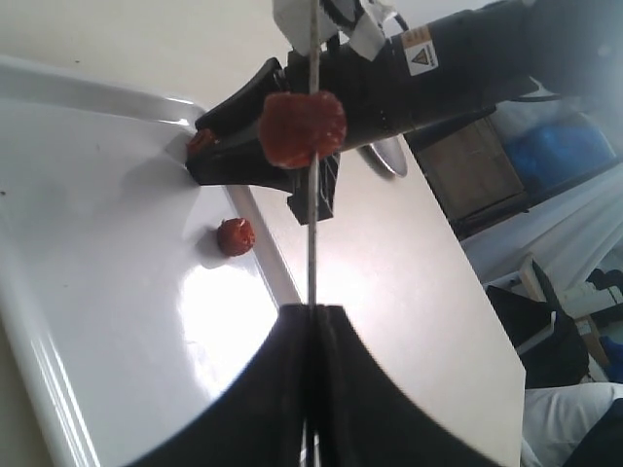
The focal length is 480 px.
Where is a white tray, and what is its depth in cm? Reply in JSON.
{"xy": [132, 323], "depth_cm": 23.0}
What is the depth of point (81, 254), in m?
0.23
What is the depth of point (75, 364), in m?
0.20
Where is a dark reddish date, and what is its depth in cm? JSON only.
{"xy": [302, 125], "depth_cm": 11.6}
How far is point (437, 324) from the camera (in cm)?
60.0
